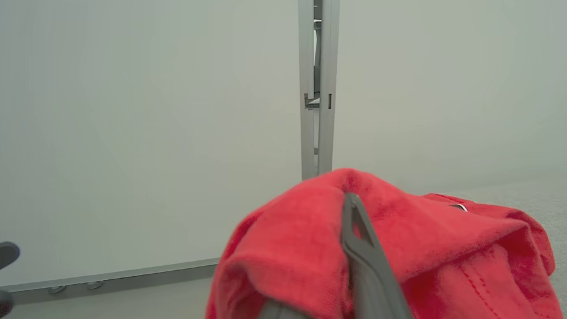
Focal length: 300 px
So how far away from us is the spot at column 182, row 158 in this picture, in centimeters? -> The camera is 71.3 cm from the spot at column 182, row 158.
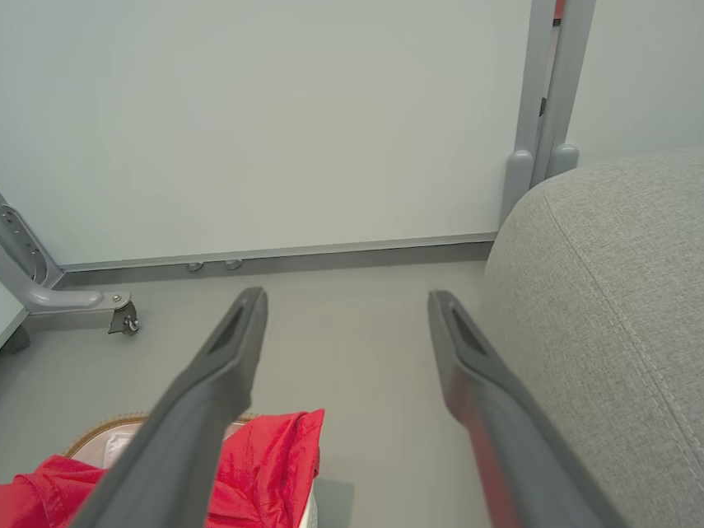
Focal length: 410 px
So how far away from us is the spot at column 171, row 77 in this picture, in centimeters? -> The camera is 59.5 cm from the spot at column 171, row 77.
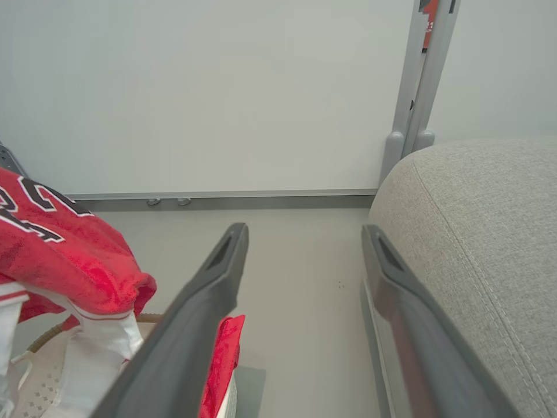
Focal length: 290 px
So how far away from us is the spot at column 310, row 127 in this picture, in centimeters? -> The camera is 63.4 cm from the spot at column 310, row 127.
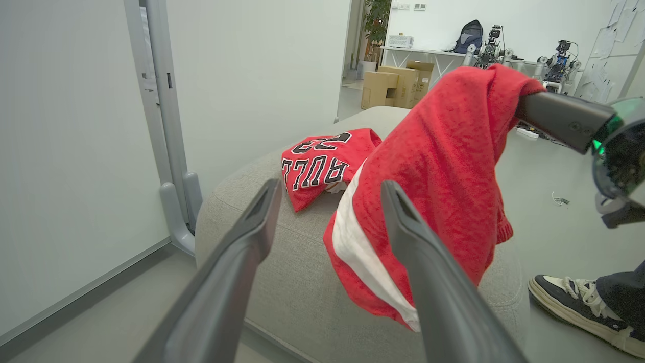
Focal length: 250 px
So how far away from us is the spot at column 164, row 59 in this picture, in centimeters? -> The camera is 53.8 cm from the spot at column 164, row 59.
